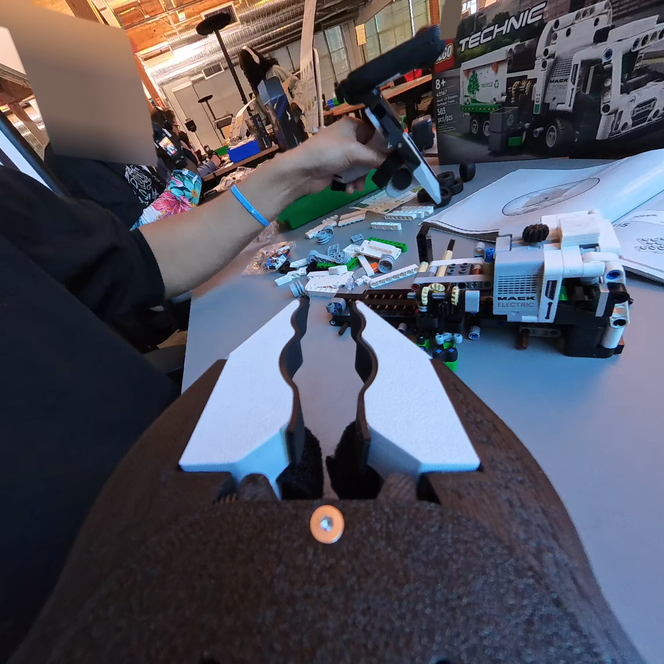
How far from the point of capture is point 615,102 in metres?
0.328

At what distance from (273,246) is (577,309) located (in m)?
0.426

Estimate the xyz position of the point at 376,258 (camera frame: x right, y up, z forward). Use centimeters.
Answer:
(5.7, 9.5, 35.9)

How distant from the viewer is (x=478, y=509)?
0.181 feet

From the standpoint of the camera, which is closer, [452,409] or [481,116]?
[452,409]

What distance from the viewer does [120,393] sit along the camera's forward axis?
10.15 inches

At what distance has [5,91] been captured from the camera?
3.583 metres

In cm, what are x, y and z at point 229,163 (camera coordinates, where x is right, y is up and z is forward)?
(-99.2, 162.2, 268.6)

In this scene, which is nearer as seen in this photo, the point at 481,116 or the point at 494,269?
the point at 494,269

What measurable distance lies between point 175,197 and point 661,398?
3.745 feet

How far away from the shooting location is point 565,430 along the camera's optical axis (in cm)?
14.9

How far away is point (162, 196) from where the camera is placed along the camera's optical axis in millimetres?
898

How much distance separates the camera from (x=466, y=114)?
1.535 feet

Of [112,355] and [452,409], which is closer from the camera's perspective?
[452,409]

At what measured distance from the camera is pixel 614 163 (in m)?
0.302

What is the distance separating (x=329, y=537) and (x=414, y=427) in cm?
3.2

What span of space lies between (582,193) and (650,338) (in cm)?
17.6

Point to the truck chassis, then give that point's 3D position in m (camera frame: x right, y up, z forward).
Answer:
[517,305], at (0.114, 0.016, 0.171)
